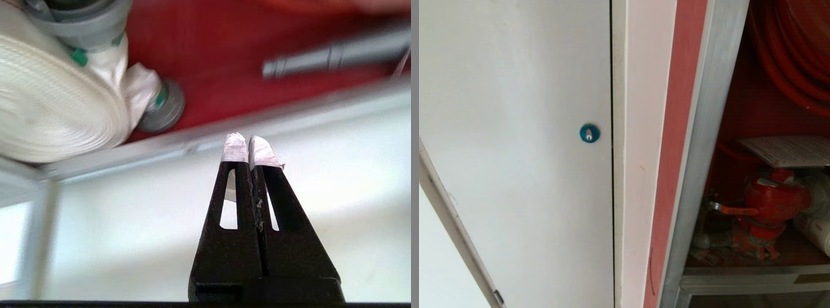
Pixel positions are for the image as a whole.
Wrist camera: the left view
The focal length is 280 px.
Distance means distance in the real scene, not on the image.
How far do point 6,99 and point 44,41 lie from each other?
0.091 meters

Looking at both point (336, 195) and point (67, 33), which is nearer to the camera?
point (67, 33)

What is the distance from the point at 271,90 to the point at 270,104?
0.027m

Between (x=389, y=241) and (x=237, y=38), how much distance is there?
0.380 metres

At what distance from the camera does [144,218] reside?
16.98 inches

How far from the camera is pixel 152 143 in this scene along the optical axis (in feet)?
1.505

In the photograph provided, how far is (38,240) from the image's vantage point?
42.0cm

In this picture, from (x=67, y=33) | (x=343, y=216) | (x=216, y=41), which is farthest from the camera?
(x=216, y=41)

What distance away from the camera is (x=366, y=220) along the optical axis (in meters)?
0.356

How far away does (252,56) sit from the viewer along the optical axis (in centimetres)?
51.5

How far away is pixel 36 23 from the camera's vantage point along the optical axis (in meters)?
0.275

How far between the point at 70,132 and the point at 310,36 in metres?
0.424

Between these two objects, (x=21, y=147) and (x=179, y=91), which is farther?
(x=179, y=91)

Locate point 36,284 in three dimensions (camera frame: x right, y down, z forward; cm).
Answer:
(-23.4, 18.2, 40.3)

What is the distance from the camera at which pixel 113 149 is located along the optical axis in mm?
472

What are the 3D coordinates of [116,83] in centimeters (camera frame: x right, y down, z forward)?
(-11.3, -9.1, 36.9)

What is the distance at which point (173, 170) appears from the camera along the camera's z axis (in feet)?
1.471
